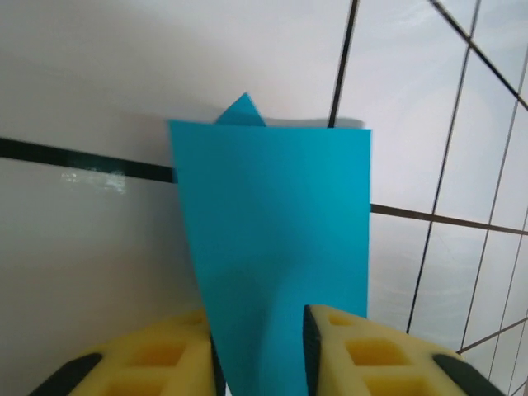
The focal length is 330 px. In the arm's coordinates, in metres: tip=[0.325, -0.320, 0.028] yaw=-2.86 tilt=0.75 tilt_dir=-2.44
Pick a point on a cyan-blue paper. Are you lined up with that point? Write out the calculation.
Cyan-blue paper: at (274, 198)
Where the gripper would land if it went straight down: (261, 315)
Error right in the picture ≈ 0.008 m
Error up in the picture ≈ 0.033 m
Picture right, in the arm's axes = (cos(yaw), sin(yaw)) = (cos(-2.86), sin(-2.86)) = (-0.961, -0.278)
Picture up, in the arm's axes = (-sin(yaw), cos(yaw)) = (0.278, -0.961)
Move = error right × picture right + error up × picture up = 0.008 × (-0.961, -0.278) + 0.033 × (0.278, -0.961) = (0.001, -0.034) m
New position = tip + move = (0.325, -0.320) + (0.001, -0.034) = (0.326, -0.354) m
Distance to move = √(0.001² + (-0.034)²) = 0.034 m
Lined up (within 0.02 m)? 0.034 ≥ 0.02, so no
